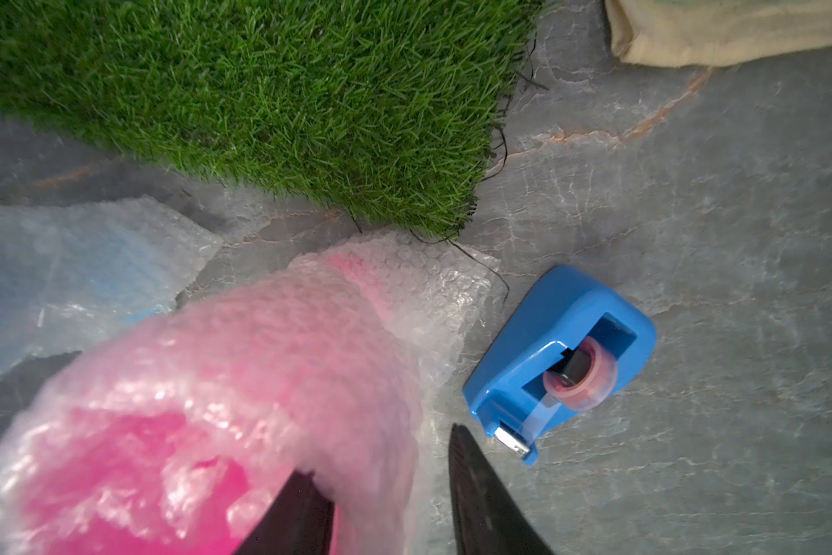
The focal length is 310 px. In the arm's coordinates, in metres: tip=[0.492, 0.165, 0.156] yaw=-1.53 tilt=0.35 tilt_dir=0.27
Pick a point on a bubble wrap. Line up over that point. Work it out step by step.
Bubble wrap: at (57, 274)
Going straight down, the gripper lands at: (407, 317)
Error right in the image ≈ -0.185 m
Error up in the image ≈ 0.038 m
Image right, in the arm's axes = (cos(yaw), sin(yaw)) = (cos(-1.53), sin(-1.53)) = (0.041, -0.999)
Image up, in the arm's axes = (-sin(yaw), cos(yaw)) = (0.999, 0.041)
Move = error right × image right + error up × image up = -0.185 × (0.041, -0.999) + 0.038 × (0.999, 0.041) = (0.030, 0.186) m
Goal = tip + move = (0.492, 0.165) + (0.030, 0.186) = (0.522, 0.351) m
Distance to move = √(0.030² + 0.186²) = 0.188 m
Lined up before moving (within 0.02 m)? 0.188 ≥ 0.02, so no
